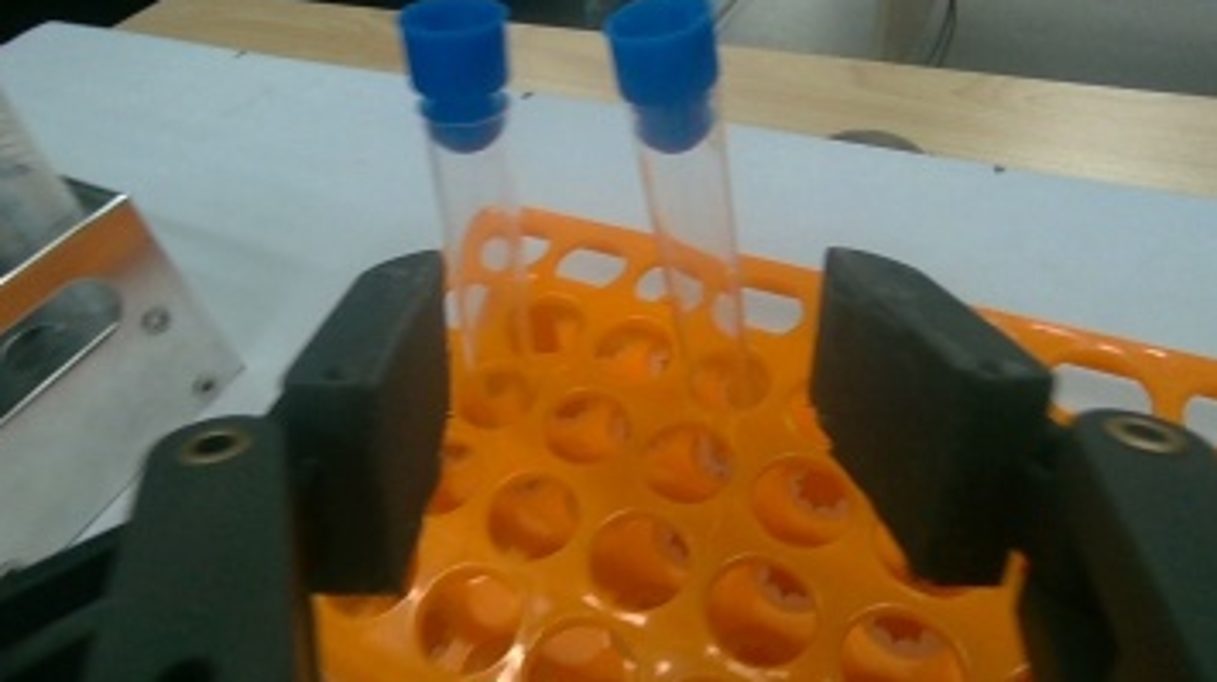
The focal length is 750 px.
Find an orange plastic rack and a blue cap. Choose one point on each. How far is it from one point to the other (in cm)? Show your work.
Orange plastic rack: pixel (663, 580), depth ≈ 13.3 cm
Blue cap: pixel (663, 25), depth ≈ 10.6 cm
Difference in the image plane ≈ 8.9 cm
Depth difference = 13.3 − 10.6 = 2.7 cm
Straight-line distance = √(difference in the image plane² + depth difference²) = √(8.9² + 2.7²) = 9.3 cm
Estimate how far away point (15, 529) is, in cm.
19.7
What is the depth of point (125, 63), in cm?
44.9
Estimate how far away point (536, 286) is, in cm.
18.7
